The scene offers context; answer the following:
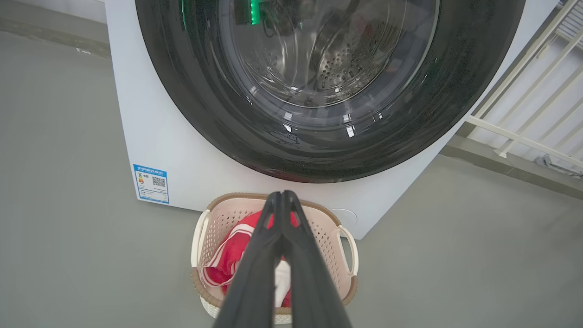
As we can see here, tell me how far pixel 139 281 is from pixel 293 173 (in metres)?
0.330

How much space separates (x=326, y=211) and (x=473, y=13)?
39.1cm

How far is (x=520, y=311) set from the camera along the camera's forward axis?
570mm

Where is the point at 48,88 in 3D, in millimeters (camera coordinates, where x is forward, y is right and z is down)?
(624, -724, -225)

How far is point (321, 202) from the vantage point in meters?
0.502

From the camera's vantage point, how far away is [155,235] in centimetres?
45.7

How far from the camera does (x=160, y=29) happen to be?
0.255 meters

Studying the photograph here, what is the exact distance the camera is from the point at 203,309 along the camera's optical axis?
15.36 inches

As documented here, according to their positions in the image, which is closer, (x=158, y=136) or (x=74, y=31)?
(x=158, y=136)

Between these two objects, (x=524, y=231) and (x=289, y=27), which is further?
(x=524, y=231)

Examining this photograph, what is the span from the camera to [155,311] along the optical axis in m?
0.364

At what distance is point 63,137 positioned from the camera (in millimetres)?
553

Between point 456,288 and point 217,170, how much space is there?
655 mm

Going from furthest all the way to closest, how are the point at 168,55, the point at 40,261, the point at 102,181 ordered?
the point at 102,181
the point at 40,261
the point at 168,55

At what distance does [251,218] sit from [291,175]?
0.104m

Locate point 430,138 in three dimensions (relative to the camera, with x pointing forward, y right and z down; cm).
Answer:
(35.1, 21.7, -4.0)

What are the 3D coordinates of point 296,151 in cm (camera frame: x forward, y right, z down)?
(37.4, 0.8, -2.1)

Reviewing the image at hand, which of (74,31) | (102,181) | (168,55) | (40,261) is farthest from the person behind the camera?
(74,31)

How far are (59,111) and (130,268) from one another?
529 mm

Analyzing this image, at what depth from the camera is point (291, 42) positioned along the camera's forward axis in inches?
12.24

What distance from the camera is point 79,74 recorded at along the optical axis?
700 mm

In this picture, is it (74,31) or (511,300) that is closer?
(511,300)

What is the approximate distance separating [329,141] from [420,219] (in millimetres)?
560
